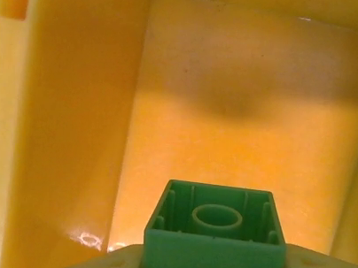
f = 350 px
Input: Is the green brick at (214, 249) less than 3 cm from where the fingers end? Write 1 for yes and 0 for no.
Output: 1
